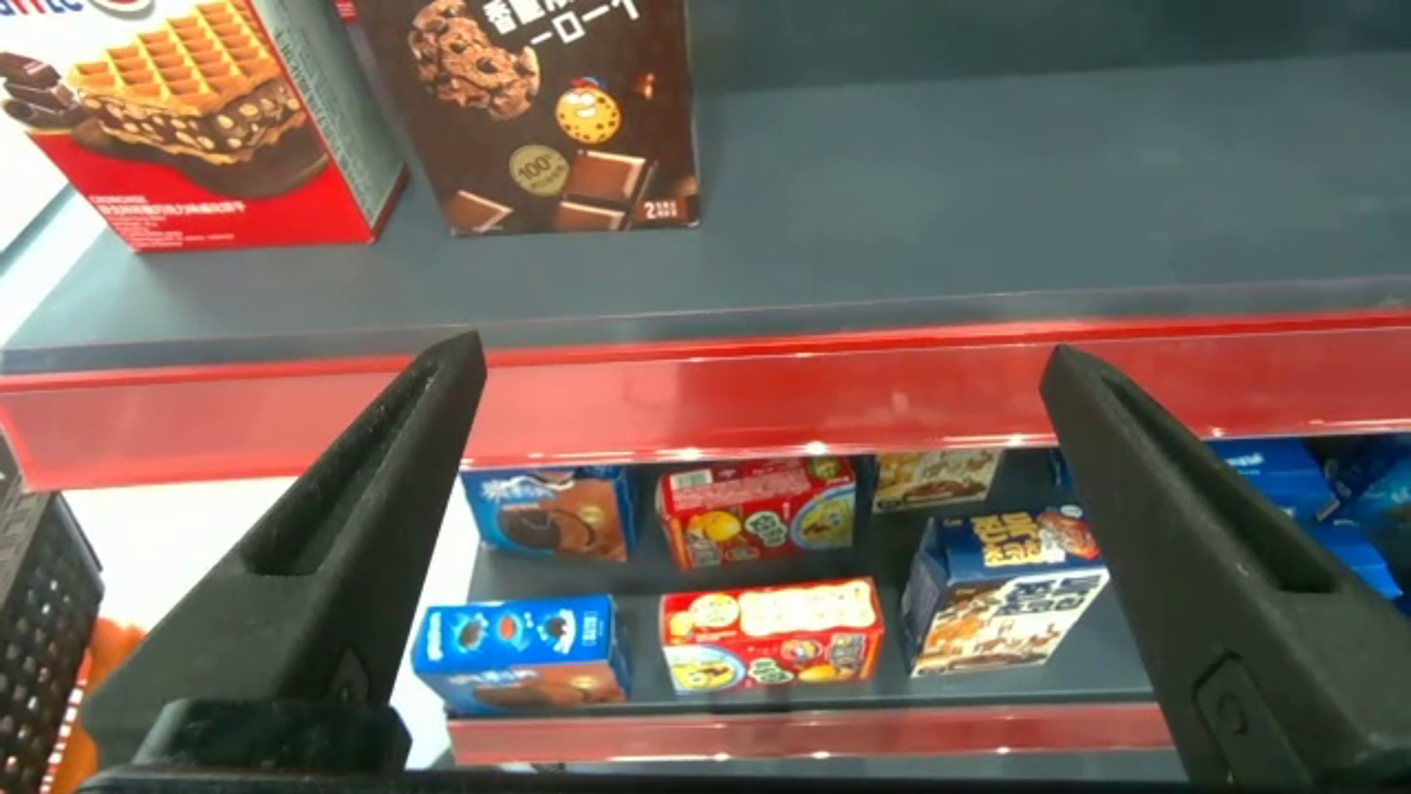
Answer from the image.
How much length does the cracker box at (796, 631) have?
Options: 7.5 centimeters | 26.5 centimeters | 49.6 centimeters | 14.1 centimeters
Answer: 14.1 centimeters
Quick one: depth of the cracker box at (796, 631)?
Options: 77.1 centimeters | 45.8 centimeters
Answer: 45.8 centimeters
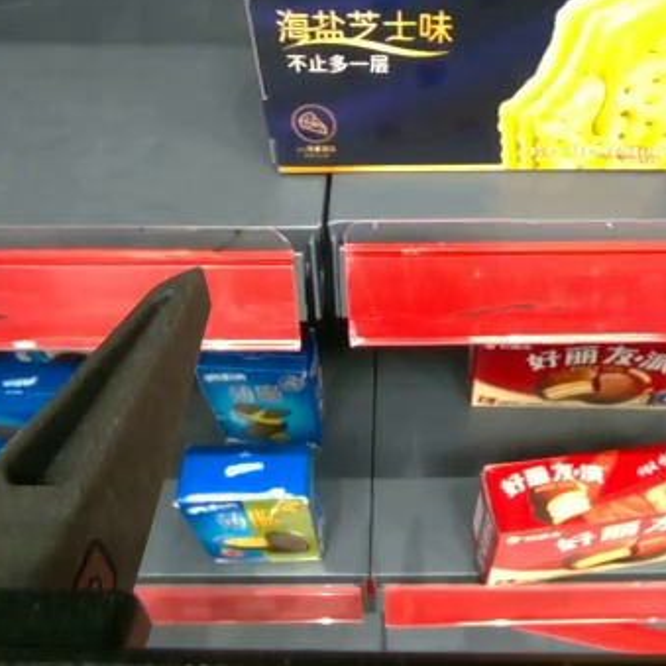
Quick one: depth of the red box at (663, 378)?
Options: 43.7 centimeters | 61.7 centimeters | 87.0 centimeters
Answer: 61.7 centimeters
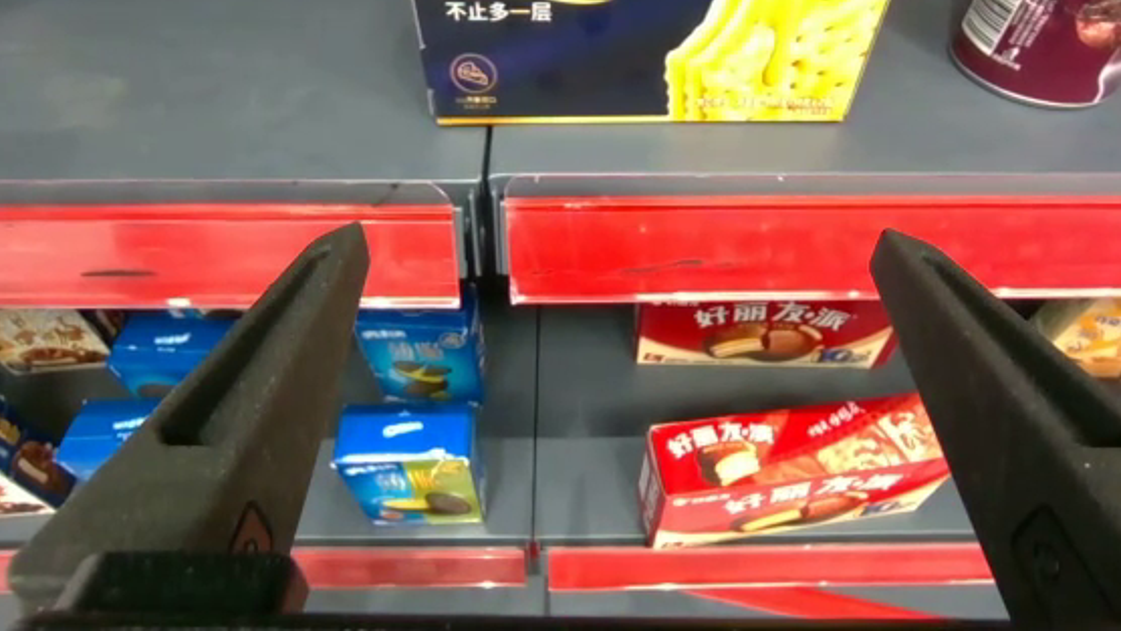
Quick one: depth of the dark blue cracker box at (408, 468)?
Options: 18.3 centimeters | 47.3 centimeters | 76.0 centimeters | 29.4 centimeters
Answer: 47.3 centimeters
